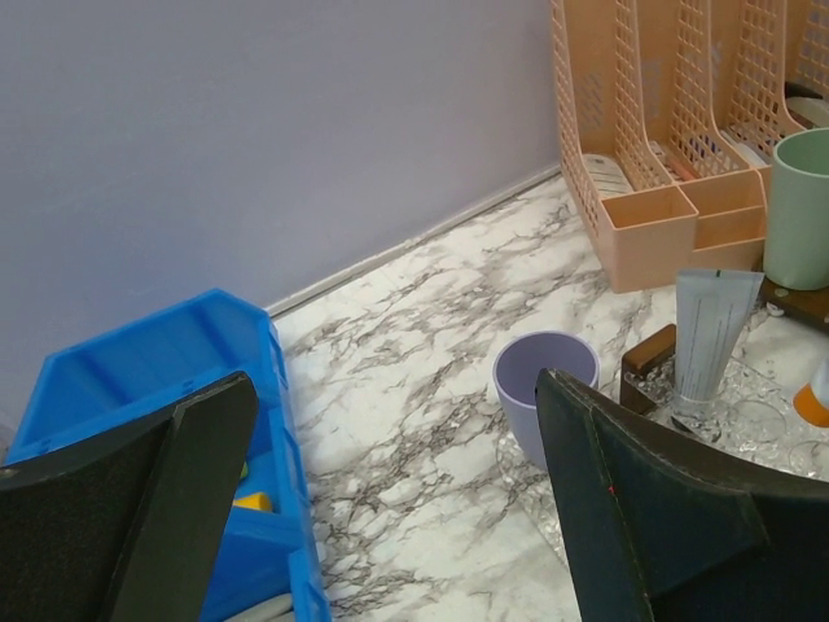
- Estimate the straight-line distance from the gripper tips to the lilac cup at (x=534, y=353).
- 11.2 in
- Is the tube at (x=715, y=298) less than 20 in away from the gripper tips or not?
- Yes
